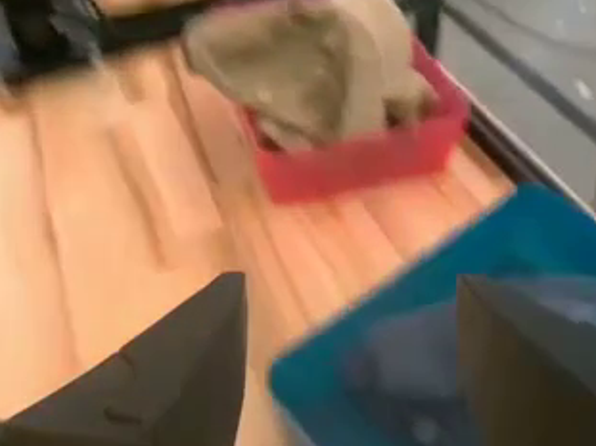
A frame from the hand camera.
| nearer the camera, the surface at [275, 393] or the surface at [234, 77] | surface at [275, 393] |
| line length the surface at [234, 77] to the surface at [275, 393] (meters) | 0.274 |
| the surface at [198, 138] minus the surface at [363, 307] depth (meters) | 0.222 |
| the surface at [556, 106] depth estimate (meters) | 1.938 |
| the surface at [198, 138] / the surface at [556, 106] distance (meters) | 1.640 |
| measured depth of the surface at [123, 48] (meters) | 0.716 |
